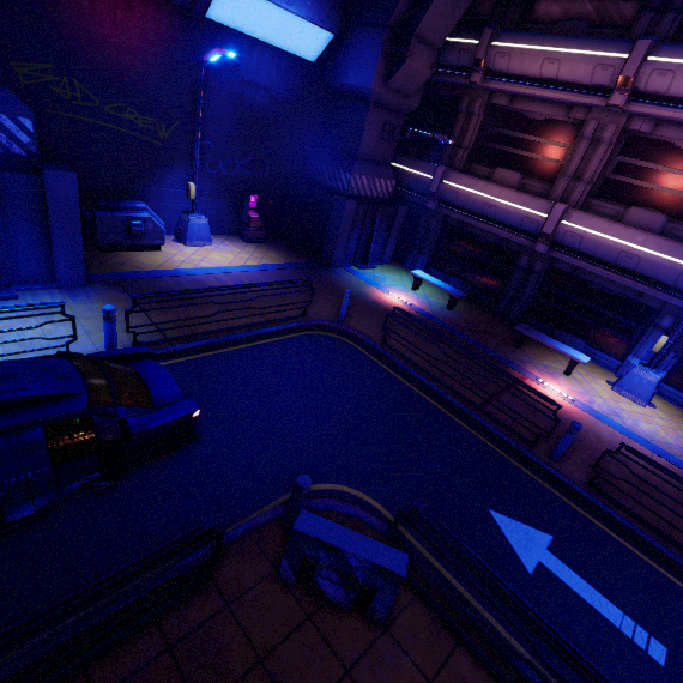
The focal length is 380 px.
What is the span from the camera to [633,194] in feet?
42.0

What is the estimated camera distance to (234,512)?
5832mm

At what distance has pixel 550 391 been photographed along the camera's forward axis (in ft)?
37.4

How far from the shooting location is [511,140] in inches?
597

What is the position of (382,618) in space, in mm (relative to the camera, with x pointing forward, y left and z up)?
(4686, -515, -3438)

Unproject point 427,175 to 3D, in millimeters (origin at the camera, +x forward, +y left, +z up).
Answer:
(16579, -3695, 7118)

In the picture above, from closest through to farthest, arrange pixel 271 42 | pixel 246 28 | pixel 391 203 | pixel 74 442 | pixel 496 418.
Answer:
pixel 74 442, pixel 496 418, pixel 246 28, pixel 271 42, pixel 391 203

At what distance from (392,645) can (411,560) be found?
3.27 feet

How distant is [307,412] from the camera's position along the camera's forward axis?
27.0 ft

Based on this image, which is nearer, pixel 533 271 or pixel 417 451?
pixel 417 451

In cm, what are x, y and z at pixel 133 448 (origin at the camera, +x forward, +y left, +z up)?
(517, 280, -145)

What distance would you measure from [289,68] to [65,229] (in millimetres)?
10523

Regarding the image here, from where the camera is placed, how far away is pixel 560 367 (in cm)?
1315

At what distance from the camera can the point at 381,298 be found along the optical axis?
1454 cm

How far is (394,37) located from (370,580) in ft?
52.6

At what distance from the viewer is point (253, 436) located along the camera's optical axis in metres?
7.25

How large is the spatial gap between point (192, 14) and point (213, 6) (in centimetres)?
71

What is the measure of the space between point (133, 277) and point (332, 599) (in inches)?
393

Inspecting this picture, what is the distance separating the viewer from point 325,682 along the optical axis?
13.6ft

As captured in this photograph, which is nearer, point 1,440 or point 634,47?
point 1,440

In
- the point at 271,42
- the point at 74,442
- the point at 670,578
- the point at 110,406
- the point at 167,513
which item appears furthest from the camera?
the point at 271,42

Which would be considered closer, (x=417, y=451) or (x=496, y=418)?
(x=417, y=451)

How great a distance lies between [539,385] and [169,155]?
14390 mm
